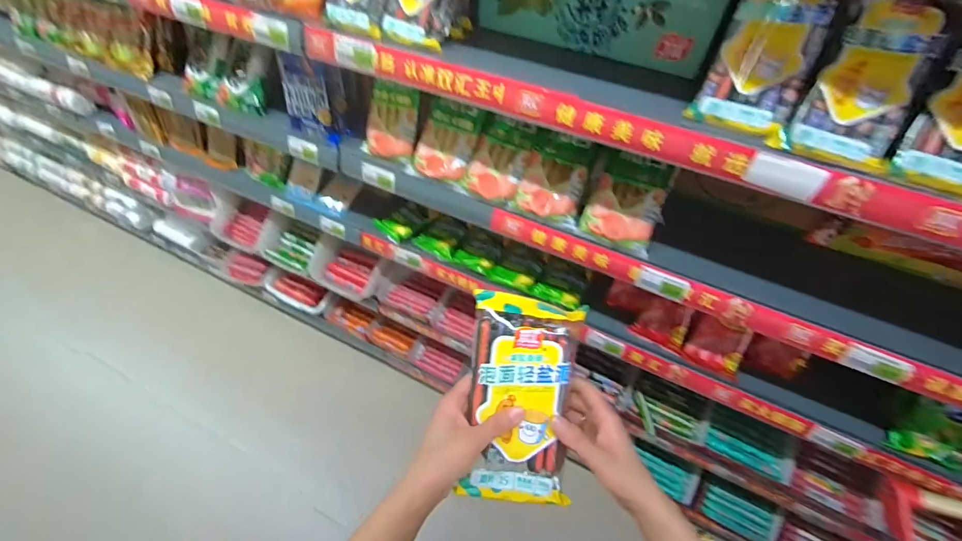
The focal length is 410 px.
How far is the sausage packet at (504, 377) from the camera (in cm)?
41.9
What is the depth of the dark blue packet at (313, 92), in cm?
81.0
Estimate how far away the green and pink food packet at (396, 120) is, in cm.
80.9
